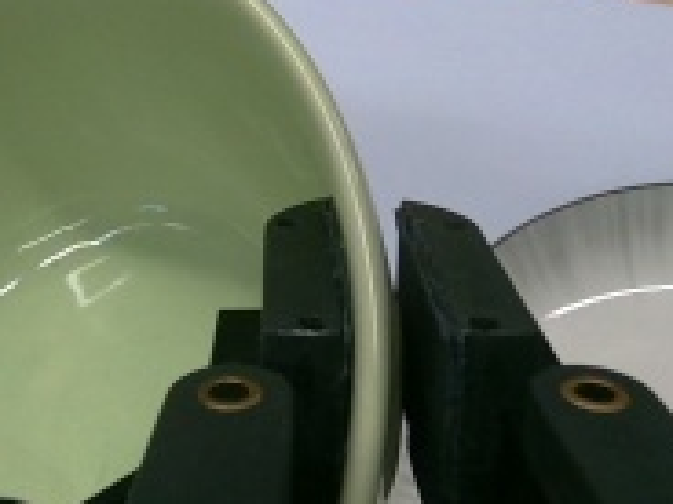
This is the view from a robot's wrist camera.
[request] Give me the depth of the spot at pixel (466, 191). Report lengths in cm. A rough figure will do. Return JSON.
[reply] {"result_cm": 29}
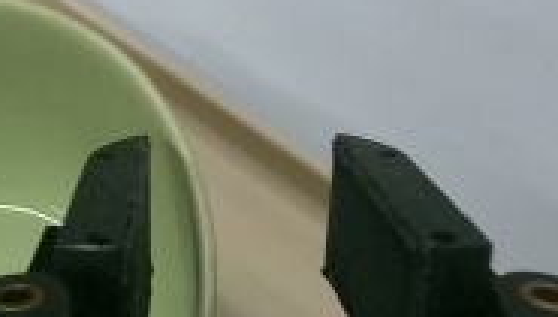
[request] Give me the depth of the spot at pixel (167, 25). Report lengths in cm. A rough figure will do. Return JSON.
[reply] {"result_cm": 20}
